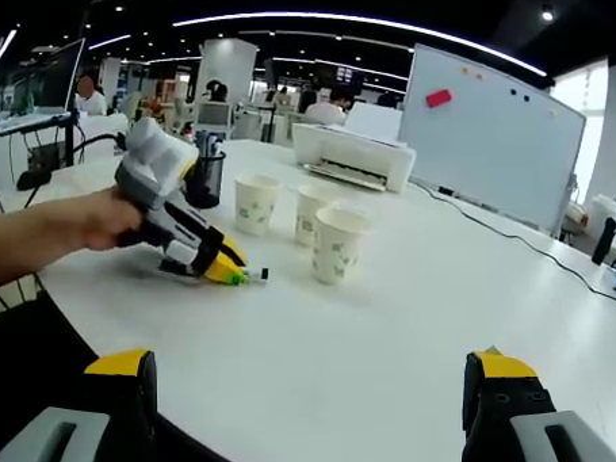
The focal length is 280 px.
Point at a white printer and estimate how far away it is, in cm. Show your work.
Pixel: (352, 153)
Edges: (294, 142), (411, 173)
Size in pixels = √((411 − 294)² + (173 − 142)²) = 121 px
Actual size ≈ 41.5 cm
Distance from the camera = focal length × actual size ÷ size in pixels = 280 × 41.5 ÷ 121 = 96.0 cm
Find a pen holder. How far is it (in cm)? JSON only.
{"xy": [205, 176], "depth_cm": 48.4}
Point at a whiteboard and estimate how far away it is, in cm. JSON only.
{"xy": [492, 130], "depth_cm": 100.0}
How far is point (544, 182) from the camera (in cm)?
96.7
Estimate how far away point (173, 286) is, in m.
0.29
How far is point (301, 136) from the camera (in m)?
0.95
